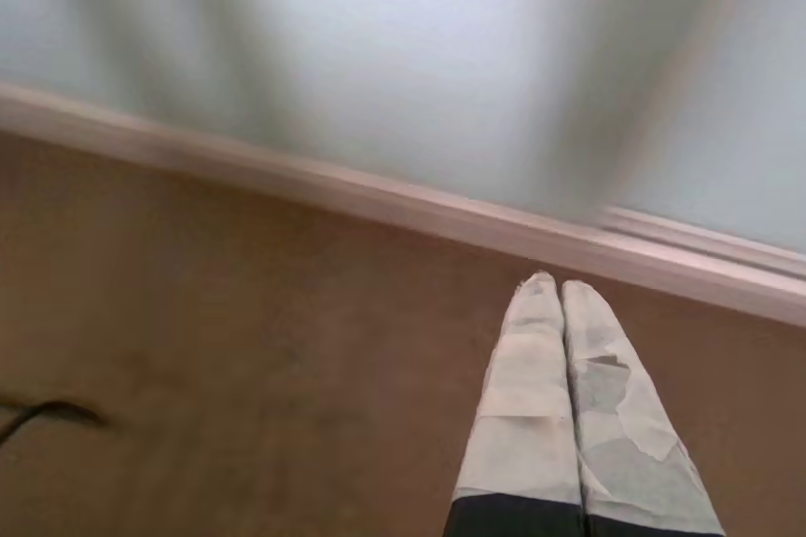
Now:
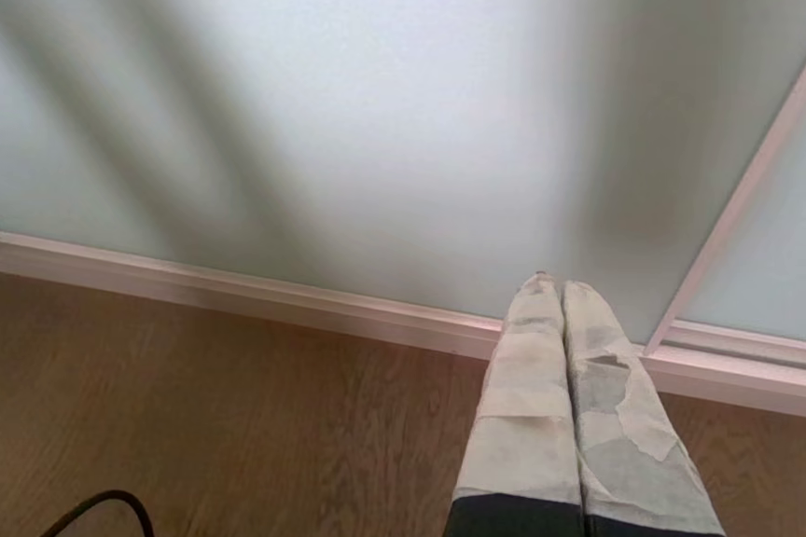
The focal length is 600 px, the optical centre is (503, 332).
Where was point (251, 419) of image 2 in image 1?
[212, 278]
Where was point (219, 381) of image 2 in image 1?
[180, 241]
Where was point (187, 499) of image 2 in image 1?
[149, 346]
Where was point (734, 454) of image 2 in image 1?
[656, 339]
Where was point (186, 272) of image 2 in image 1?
[147, 129]
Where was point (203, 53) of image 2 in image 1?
out of view
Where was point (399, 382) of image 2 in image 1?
[356, 254]
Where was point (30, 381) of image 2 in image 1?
out of view
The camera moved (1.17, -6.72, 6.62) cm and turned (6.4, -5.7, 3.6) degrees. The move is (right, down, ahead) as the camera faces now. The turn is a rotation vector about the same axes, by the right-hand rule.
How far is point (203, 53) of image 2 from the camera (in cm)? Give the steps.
Same point in image 1: out of view, so can't triangulate
Estimated depth ≈ 40.8 cm
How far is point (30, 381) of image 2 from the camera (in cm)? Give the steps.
Same point in image 1: out of view, so can't triangulate
Estimated depth ≈ 72.4 cm
